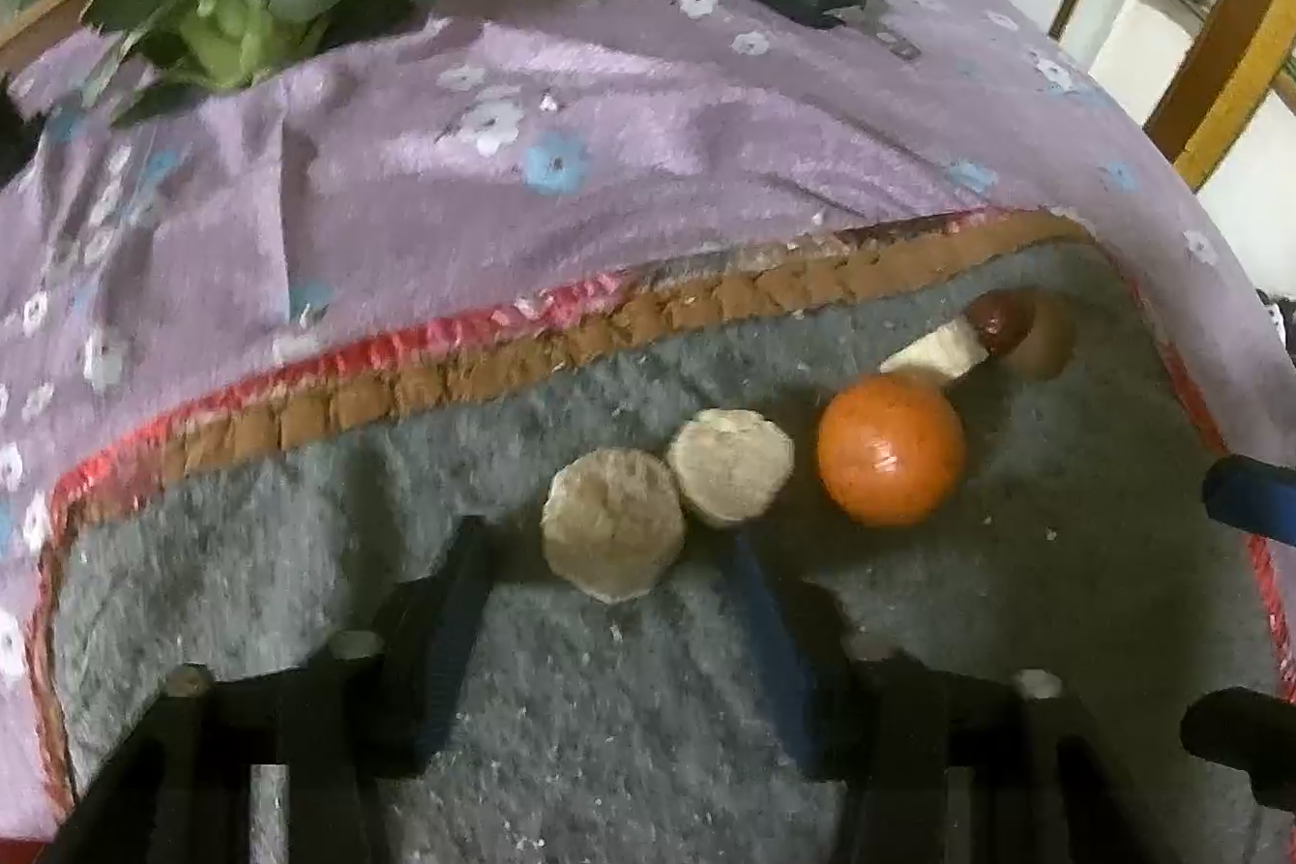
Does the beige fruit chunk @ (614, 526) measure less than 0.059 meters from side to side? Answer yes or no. yes
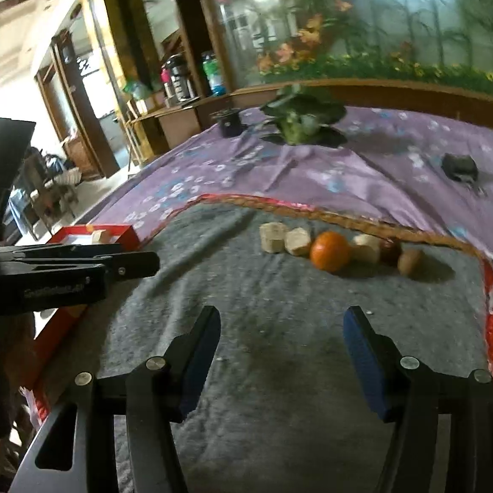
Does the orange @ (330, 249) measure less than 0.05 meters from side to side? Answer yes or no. yes
